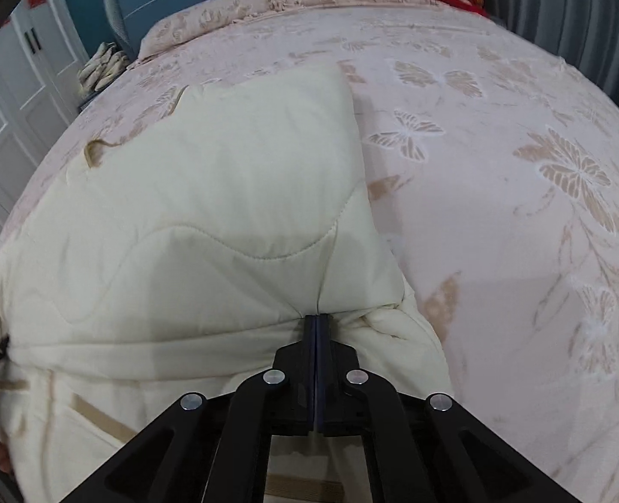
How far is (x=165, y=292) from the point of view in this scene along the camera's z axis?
0.103 metres

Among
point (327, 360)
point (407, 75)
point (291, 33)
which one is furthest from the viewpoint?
point (291, 33)

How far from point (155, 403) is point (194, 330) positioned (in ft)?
0.174

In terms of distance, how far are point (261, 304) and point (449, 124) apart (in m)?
0.206

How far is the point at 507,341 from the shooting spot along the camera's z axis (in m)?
0.097

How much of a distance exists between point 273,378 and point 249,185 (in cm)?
8.2

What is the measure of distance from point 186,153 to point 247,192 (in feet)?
0.179

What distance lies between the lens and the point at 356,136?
138mm

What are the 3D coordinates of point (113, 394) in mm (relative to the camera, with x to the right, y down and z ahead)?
(-115, 81, 106)

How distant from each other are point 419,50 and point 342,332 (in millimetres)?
438

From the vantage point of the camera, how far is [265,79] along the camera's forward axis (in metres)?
0.169

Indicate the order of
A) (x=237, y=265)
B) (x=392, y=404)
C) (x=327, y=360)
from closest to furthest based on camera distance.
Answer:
(x=392, y=404)
(x=327, y=360)
(x=237, y=265)

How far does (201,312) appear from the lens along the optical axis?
104 mm

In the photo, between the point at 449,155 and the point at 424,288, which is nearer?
the point at 424,288

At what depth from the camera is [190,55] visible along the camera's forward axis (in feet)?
1.734

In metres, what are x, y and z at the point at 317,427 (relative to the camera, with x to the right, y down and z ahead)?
(0.002, 0.051, 0.065)

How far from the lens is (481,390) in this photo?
0.089 metres

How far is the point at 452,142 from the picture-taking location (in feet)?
0.568

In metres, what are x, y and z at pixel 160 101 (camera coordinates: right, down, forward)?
(-0.254, -0.254, 0.346)

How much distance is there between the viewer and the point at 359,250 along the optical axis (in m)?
0.109

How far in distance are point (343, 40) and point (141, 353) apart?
20.20 inches

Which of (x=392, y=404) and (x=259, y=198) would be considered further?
(x=259, y=198)

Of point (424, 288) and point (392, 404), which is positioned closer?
point (392, 404)
